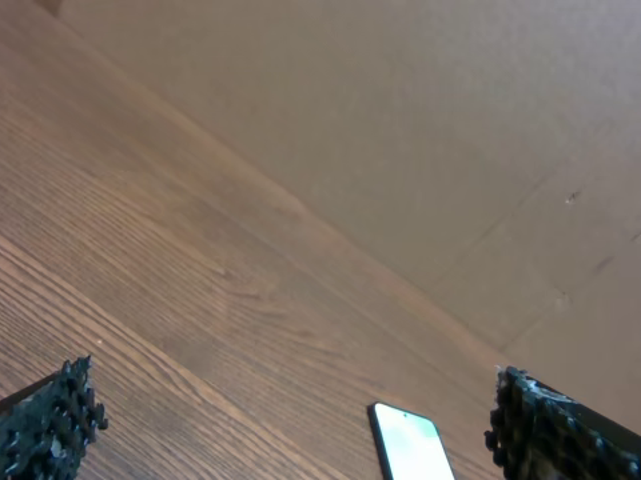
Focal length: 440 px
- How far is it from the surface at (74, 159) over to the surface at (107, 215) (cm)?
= 7.7
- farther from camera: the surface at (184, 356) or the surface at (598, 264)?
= surface at (598, 264)
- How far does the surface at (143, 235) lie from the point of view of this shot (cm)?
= 36.8
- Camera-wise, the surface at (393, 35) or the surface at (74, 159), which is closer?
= surface at (74, 159)
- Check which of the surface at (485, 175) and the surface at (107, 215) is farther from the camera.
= surface at (485, 175)
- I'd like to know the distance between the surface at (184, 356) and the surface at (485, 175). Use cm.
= 45.4
